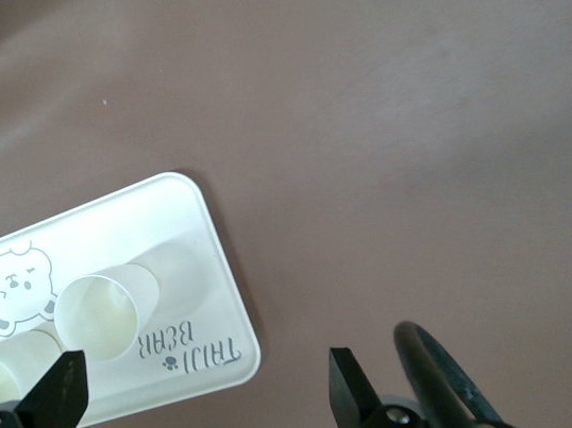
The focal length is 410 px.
Forward gap along the tool axis between gripper tips and the cream bear-printed tray @ [197, 347] (millimeters)?
Answer: approx. 243 mm
Does the cream bear-printed tray @ [197, 347] appear on the left or right relative to the tool tip?
Answer: left
